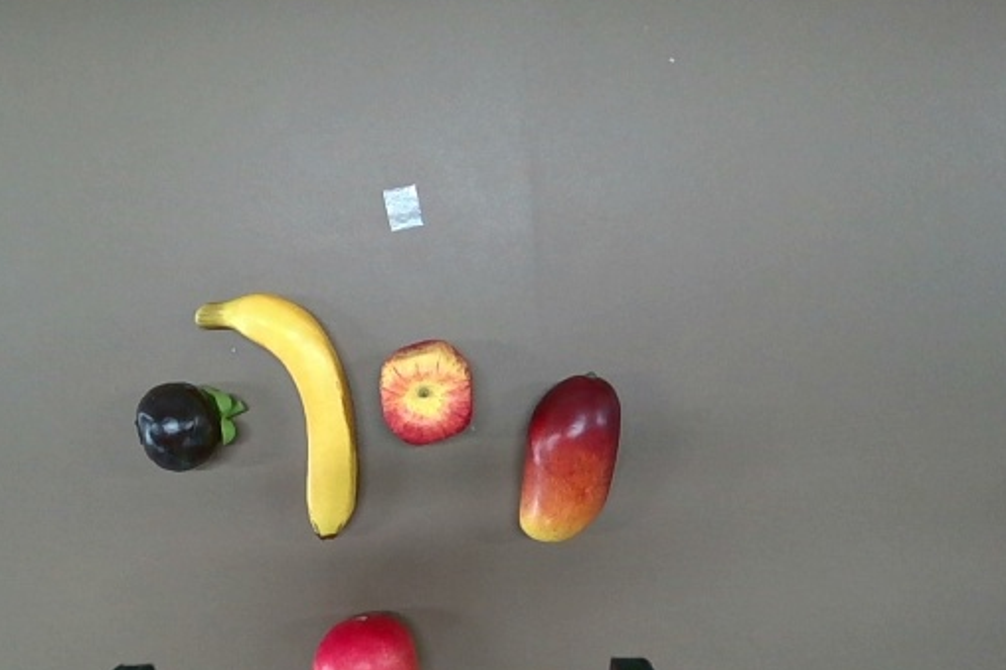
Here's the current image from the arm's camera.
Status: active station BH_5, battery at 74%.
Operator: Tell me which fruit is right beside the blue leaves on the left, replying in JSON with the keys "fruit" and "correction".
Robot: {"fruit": "round dark purple fruit", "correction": "the leaves are green, not blue"}
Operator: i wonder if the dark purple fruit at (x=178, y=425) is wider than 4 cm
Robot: Yep.
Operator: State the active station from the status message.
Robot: BH_5
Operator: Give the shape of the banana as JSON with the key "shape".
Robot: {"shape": "long and curved"}
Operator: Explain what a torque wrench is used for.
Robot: A torque wrench is used to tighten bolts or nuts to a specific torque.
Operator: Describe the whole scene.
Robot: Several pieces of fruit, which may be artificial, are spread out on a plain grey-brown surface. There is a yellow banana, a round dark fruit with green leaves, a red and yellow apple-like fruit, a mango-like fruit and a red fruit cut off at the bottom edge. A small silvery square lies above them, and dark tips poke in at the bottom of the view.
